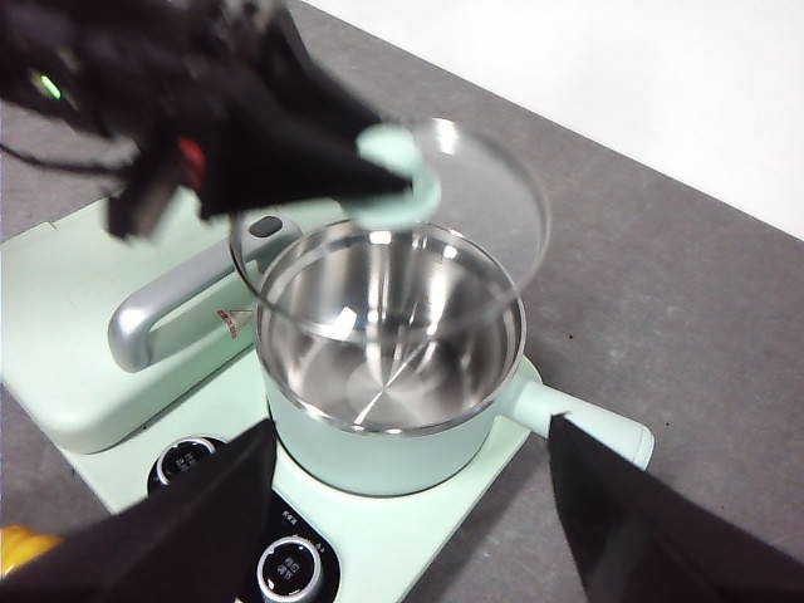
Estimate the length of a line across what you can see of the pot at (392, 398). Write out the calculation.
True size ≈ 15.0 cm
Edge pixels: (435, 225), (462, 466)
Size in pixels = √((462 - 435)² + (466 - 225)²) = 243 px
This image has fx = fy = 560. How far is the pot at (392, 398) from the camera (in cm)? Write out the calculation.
Distance = focal length · true size / size in pixels = 560 · 15.0 / 243 = 34.6 cm
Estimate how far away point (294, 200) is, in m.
0.245
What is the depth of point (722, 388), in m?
0.484
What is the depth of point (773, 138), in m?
0.591
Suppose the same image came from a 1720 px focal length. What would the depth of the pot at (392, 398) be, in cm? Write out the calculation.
Distance = focal length · true size / size in pixels = 1720 · 15.0 / 243 = 106.2 cm
